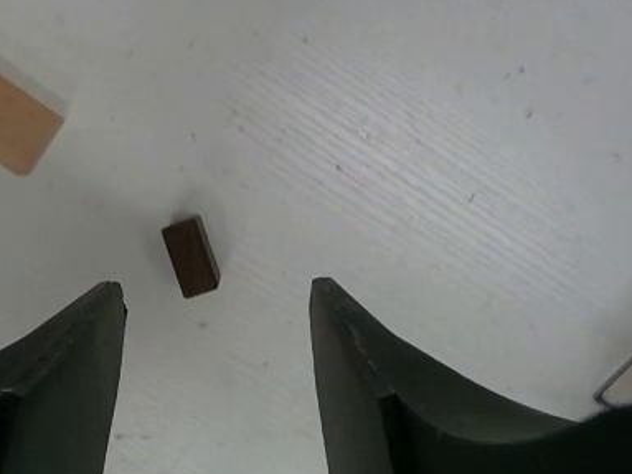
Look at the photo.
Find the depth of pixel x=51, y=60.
Its depth is about 267 mm.
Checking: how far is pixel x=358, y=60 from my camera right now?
The depth is 282 mm.
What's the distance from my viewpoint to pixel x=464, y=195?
Estimated at 292 mm.
